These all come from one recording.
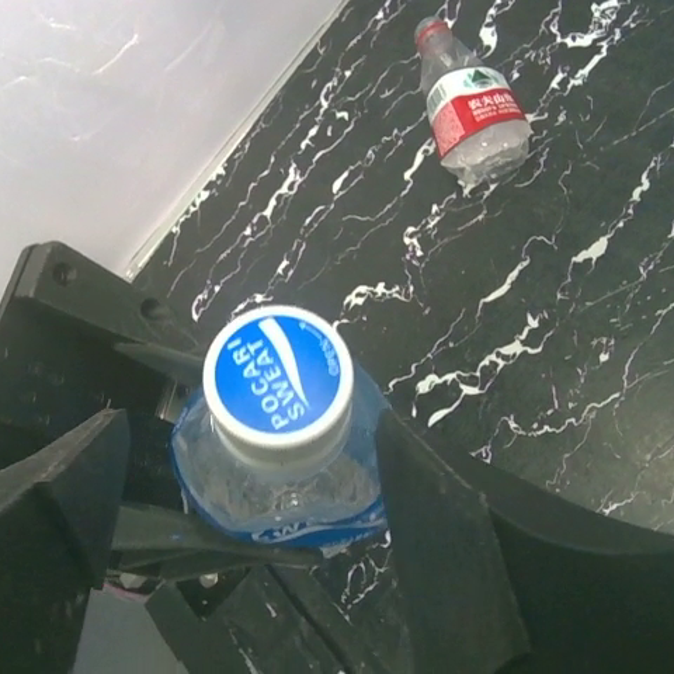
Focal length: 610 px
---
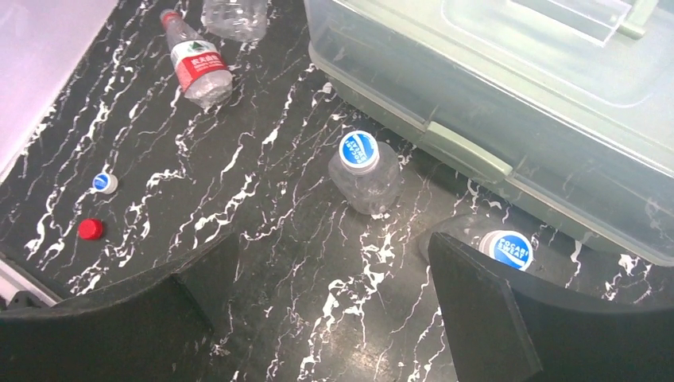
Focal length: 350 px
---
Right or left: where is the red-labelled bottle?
Left
